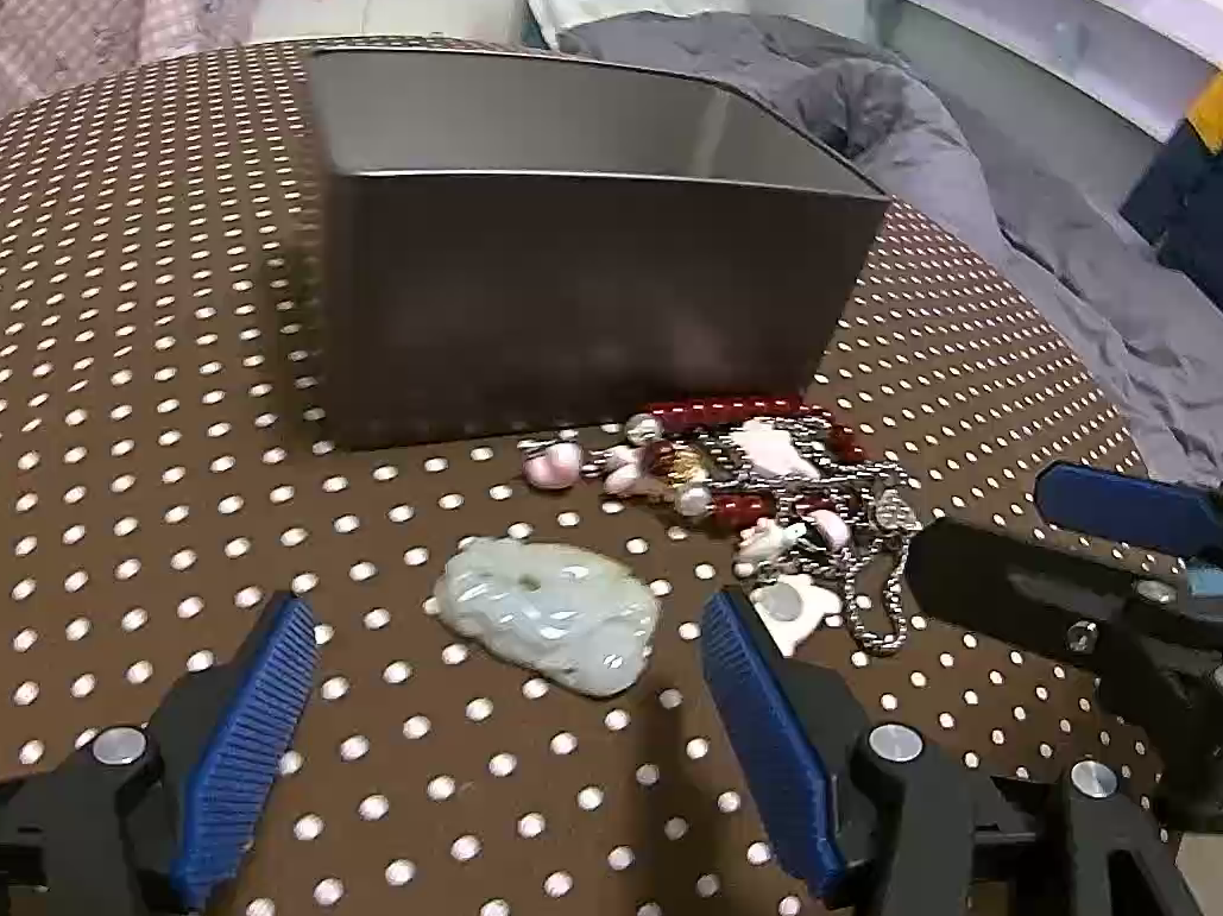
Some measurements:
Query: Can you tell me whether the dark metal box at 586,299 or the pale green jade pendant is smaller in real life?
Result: pale green jade pendant
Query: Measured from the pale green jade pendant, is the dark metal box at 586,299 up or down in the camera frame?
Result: up
